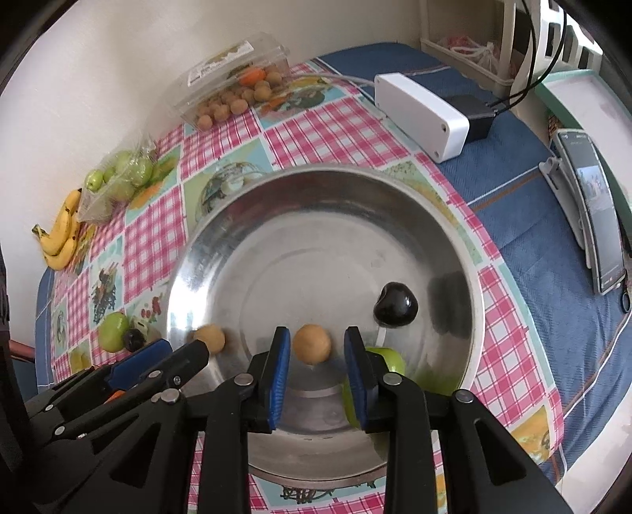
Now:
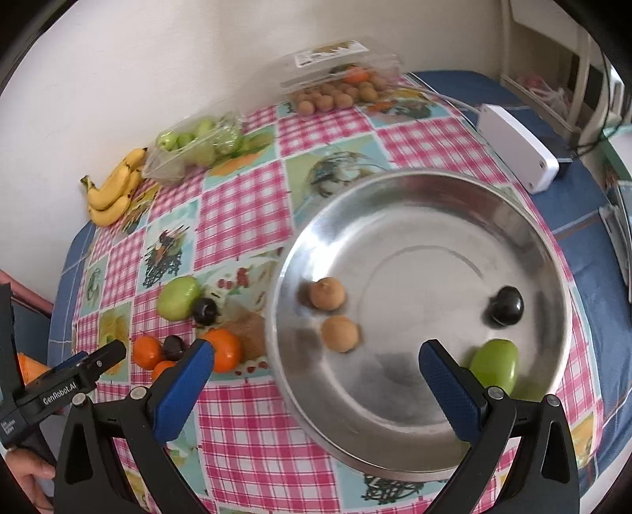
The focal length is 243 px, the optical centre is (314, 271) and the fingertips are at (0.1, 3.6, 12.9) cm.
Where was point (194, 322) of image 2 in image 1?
[127, 351]
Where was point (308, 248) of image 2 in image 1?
[189, 274]
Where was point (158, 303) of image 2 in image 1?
[99, 339]
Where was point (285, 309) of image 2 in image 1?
[176, 334]
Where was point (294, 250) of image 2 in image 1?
[177, 278]
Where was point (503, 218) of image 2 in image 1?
[387, 202]
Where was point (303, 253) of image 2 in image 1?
[185, 279]
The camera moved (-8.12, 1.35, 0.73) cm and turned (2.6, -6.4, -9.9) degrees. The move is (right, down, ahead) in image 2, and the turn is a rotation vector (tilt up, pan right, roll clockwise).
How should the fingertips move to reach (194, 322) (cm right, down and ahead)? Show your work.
In image 1: (127, 351)
Lens distortion: too large to triangulate
Depth ≈ 22.8 cm
Right of the camera ≈ -12.6 cm
Down from the camera ≈ 5.3 cm
Offset = (right, down, depth) − fingertips = (-12.6, 5.3, 22.8) − (0.1, 3.6, 12.9) = (-12.7, 1.7, 9.9) cm
Between the fingers? no
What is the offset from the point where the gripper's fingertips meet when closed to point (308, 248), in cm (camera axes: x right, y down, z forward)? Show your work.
In image 1: (189, 274)
Lens distortion: too large to triangulate
Depth ≈ 19.5 cm
Right of the camera = (x − centre x) × depth ÷ focal length = (308 − 314) × 19.5 ÷ 243 = -0.5 cm
Down from the camera = (y − centre y) × depth ÷ focal length = (248 − 271) × 19.5 ÷ 243 = -1.8 cm
Offset = (right, down, depth) − fingertips = (-0.5, -1.8, 19.5) − (0.1, 3.6, 12.9) = (-0.6, -5.4, 6.6) cm
Between the fingers? no
